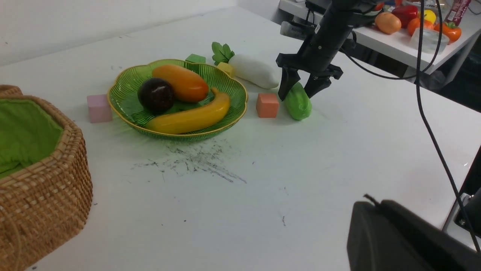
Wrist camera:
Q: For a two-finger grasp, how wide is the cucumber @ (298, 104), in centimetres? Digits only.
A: 4.5
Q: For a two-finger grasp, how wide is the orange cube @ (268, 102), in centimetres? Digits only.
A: 4.2
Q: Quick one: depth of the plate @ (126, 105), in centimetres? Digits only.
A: 58.4
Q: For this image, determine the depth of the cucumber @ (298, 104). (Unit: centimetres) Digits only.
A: 62.5
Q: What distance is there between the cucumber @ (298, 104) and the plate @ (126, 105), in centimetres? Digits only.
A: 30.5
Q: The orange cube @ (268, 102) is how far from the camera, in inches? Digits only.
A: 24.2
